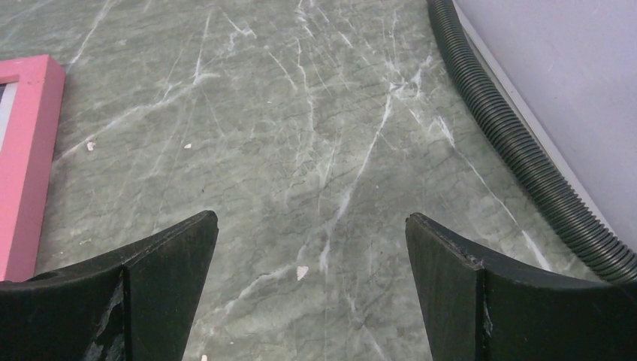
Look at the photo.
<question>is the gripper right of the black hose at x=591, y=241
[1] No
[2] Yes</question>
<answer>1</answer>
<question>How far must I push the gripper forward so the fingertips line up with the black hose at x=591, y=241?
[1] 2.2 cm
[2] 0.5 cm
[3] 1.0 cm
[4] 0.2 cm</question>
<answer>1</answer>
